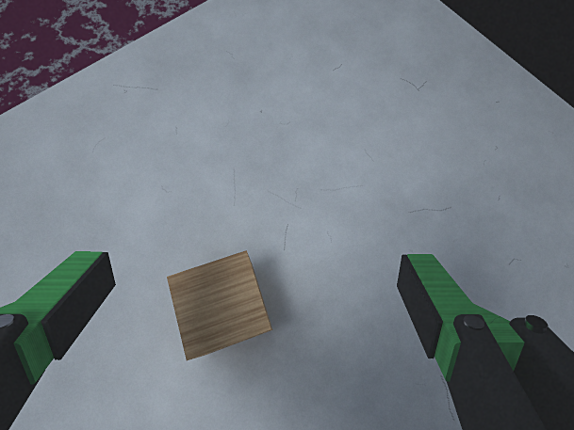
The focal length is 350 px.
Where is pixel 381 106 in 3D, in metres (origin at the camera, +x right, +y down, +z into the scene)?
(0.073, -0.084, 0.268)

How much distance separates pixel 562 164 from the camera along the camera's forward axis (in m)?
0.256

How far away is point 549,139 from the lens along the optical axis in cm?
26.2

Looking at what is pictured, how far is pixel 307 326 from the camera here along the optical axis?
0.713ft

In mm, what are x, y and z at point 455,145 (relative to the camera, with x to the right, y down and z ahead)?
(127, -52, 259)

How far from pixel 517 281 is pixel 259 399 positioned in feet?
0.590

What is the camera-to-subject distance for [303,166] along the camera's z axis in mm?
251

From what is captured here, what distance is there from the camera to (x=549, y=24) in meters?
0.416

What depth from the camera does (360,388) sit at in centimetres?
20.7

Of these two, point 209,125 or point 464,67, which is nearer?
point 209,125

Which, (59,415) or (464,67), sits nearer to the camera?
(59,415)

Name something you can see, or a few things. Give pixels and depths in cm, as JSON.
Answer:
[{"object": "block", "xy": [218, 305], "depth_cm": 18.0}]

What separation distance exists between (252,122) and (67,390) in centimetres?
20.0

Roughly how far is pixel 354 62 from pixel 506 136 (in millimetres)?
131

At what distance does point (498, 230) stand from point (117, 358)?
25.5 cm

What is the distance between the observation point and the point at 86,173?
0.809ft

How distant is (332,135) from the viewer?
26.0cm
